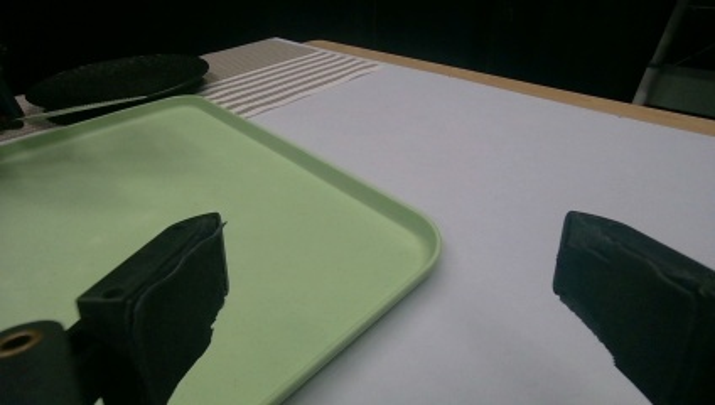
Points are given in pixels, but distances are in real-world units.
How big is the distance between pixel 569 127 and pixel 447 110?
0.117 metres

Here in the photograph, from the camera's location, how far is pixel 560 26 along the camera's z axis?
1.314 m

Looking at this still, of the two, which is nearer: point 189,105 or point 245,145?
point 245,145

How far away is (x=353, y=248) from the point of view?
0.721 feet

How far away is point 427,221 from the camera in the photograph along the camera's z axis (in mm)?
217

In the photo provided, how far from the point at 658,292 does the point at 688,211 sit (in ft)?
0.813

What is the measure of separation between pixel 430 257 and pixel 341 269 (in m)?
0.050

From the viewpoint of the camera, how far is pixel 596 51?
1323 millimetres

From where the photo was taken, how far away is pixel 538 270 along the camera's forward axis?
20.5 centimetres

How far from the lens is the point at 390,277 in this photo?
0.201 metres

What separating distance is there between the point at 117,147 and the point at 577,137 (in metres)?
0.426

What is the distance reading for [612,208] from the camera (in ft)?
0.816

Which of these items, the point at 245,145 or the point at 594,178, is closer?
the point at 594,178

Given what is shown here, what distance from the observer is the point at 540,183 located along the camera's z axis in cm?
27.4

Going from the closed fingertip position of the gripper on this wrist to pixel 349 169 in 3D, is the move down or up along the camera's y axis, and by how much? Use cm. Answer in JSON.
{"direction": "up", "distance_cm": 3.6}

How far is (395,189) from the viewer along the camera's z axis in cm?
27.2

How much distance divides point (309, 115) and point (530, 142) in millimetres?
219

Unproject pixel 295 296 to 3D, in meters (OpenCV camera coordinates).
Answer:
(-0.032, 0.049, 0.193)

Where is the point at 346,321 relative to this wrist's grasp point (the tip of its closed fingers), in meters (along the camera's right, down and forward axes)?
(-0.014, 0.050, 0.067)

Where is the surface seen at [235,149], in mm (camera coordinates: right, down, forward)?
(-108, -49, 328)

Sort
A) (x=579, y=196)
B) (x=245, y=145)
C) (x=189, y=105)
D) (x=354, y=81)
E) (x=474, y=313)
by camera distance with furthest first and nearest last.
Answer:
(x=354, y=81) → (x=189, y=105) → (x=245, y=145) → (x=579, y=196) → (x=474, y=313)

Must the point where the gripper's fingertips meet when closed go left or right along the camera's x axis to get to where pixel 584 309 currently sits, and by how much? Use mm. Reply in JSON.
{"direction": "right", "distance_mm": 43}

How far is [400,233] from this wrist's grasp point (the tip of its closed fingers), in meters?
0.119

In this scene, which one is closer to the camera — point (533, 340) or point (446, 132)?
point (533, 340)

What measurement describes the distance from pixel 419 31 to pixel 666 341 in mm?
1580

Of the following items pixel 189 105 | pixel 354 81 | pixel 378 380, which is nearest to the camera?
pixel 378 380

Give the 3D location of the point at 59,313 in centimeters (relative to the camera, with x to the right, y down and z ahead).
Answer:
(-15.6, 5.8, 19.1)
